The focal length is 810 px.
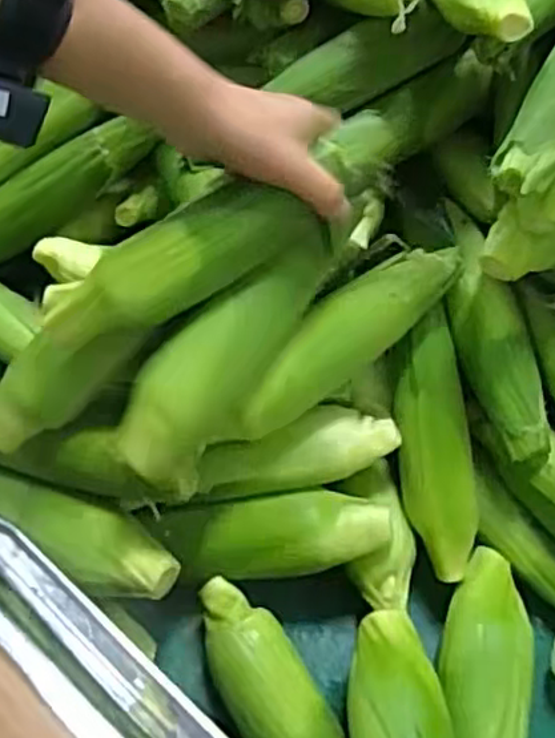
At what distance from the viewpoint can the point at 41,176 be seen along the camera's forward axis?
67.5cm

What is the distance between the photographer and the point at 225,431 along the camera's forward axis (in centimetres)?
55.4

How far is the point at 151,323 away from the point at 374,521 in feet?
0.679

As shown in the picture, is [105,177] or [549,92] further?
[105,177]

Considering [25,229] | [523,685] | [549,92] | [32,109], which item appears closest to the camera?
[32,109]

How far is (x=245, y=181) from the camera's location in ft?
1.605

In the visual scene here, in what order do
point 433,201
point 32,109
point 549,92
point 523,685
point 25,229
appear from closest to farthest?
point 32,109 → point 549,92 → point 523,685 → point 433,201 → point 25,229

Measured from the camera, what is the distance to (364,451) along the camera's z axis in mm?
584

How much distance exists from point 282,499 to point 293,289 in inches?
6.05

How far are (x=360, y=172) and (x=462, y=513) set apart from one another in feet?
0.817

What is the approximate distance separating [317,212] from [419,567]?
287 mm

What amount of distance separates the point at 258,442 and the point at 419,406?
117 millimetres

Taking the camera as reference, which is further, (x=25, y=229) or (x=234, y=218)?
(x=25, y=229)

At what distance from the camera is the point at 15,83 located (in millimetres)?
406

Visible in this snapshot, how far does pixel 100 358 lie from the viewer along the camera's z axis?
513 mm

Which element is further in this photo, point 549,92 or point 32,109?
point 549,92

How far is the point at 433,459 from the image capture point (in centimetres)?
59.4

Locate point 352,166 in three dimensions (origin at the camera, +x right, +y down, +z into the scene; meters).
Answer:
(0.047, -0.129, 0.496)

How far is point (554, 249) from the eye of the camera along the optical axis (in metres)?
0.555

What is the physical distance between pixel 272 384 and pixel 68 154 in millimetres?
291

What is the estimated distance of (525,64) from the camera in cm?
54.3

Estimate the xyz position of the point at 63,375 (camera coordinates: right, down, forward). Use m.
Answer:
(-0.136, 0.000, 0.525)

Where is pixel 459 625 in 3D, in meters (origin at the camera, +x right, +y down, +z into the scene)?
(0.121, 0.164, 0.585)
